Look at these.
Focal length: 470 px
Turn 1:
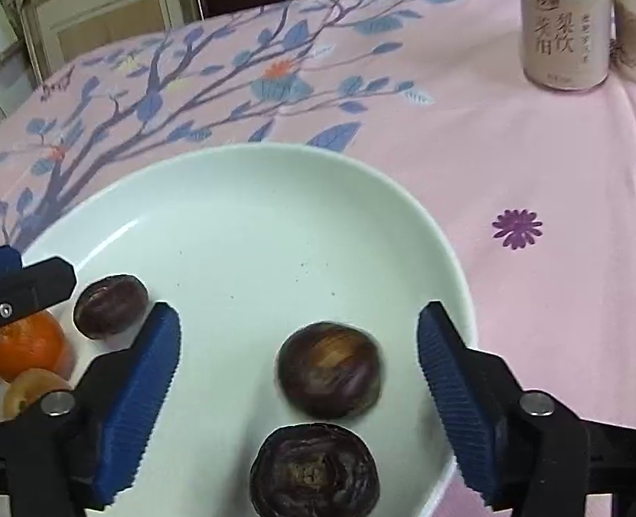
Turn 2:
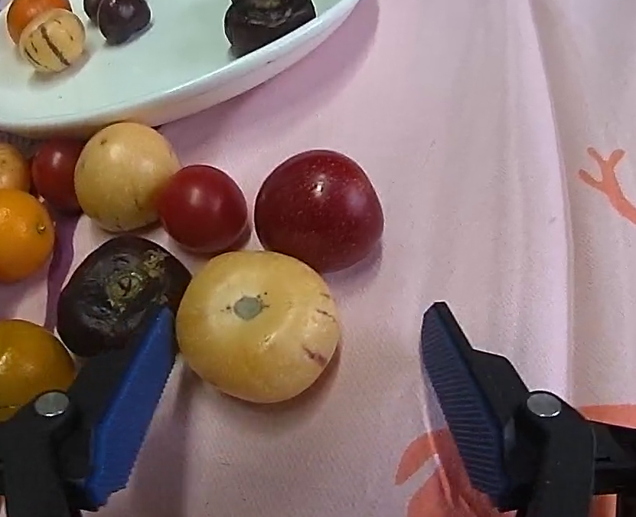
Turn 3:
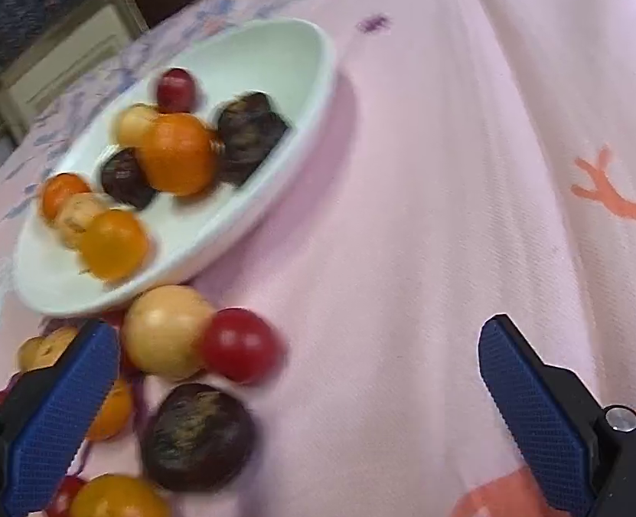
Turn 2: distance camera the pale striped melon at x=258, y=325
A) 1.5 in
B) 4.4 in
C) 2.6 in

B

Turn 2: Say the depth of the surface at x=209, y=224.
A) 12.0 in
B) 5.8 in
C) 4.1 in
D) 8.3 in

B

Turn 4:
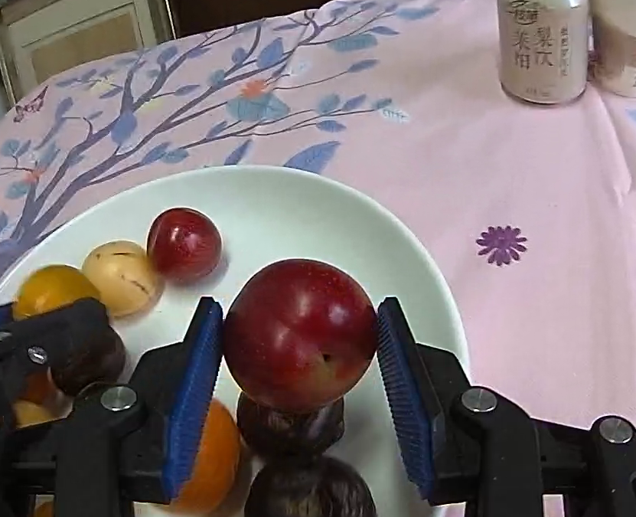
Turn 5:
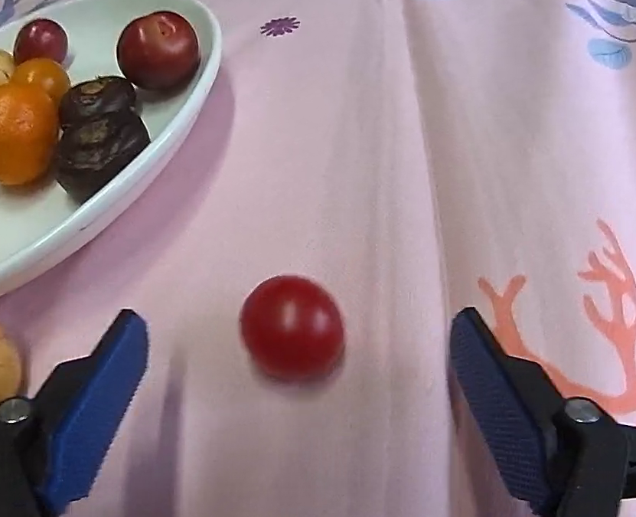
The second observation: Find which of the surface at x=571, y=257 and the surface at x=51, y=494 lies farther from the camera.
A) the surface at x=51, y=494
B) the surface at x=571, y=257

B

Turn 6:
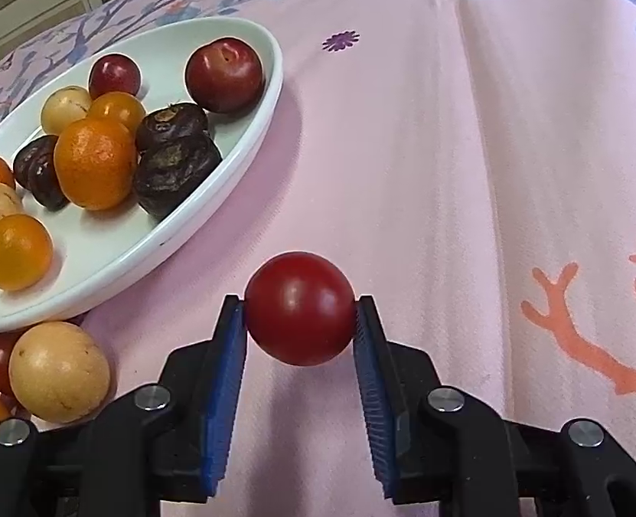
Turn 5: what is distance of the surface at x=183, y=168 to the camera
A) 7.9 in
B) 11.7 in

A

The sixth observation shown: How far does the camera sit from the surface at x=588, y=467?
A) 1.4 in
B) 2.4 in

B

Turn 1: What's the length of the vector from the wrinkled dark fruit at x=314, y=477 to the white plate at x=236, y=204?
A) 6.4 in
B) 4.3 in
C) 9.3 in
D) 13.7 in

A

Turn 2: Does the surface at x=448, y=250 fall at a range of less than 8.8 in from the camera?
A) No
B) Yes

B

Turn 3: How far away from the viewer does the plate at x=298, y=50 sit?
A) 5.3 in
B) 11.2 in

B

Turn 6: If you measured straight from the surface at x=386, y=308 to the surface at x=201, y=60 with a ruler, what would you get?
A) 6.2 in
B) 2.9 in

A

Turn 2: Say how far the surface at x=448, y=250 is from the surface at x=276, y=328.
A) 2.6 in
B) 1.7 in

A

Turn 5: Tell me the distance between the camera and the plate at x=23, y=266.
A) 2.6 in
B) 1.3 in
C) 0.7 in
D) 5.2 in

D

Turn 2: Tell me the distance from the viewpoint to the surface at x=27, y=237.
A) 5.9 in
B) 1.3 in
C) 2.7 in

A

